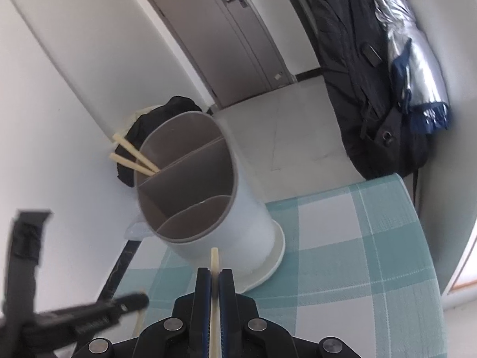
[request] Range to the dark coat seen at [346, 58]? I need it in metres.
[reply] 0.260 metres.
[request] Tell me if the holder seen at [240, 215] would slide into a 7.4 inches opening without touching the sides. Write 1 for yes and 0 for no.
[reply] 1
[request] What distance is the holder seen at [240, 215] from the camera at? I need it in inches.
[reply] 8.2 inches.
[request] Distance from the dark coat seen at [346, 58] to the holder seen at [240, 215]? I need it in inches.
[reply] 11.3 inches.
